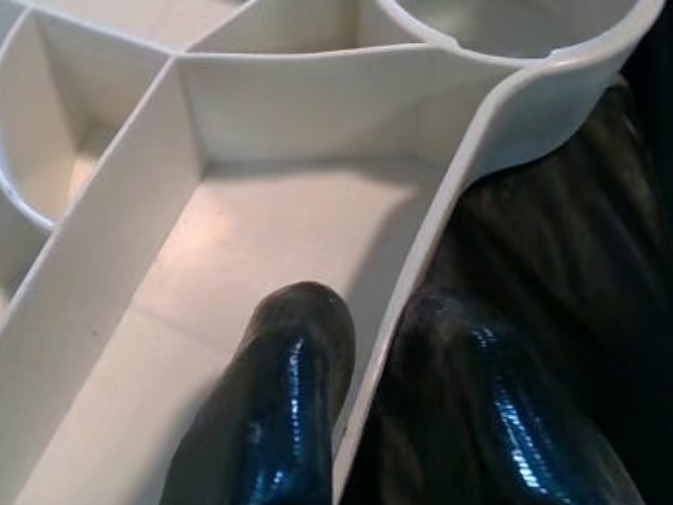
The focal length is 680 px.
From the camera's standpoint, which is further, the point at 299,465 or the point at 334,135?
the point at 334,135

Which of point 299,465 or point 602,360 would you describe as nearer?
point 299,465

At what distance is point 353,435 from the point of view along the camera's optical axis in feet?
0.301

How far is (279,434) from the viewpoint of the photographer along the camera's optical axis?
6.2 cm

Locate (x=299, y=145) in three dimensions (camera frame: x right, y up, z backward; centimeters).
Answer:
(-0.8, 2.1, -13.5)

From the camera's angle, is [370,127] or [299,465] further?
[370,127]

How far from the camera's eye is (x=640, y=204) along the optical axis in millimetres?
126

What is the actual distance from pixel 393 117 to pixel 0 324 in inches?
3.02

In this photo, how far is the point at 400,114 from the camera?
0.412ft

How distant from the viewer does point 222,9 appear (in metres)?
0.161

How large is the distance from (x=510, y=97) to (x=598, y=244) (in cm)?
3.5

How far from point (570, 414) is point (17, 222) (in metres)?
0.100

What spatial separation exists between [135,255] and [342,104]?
48 millimetres

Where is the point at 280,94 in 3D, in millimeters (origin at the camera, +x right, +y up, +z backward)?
(-10, 29, -125)

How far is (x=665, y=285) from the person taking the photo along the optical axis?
0.388 feet

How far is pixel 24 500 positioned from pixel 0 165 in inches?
2.27

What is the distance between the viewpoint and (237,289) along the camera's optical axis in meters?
0.127

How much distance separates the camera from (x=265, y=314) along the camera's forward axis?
84 millimetres

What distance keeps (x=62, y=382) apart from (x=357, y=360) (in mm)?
51

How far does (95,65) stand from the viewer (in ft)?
0.437

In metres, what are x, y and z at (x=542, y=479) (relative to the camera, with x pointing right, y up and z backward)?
(0.019, -0.021, -0.061)
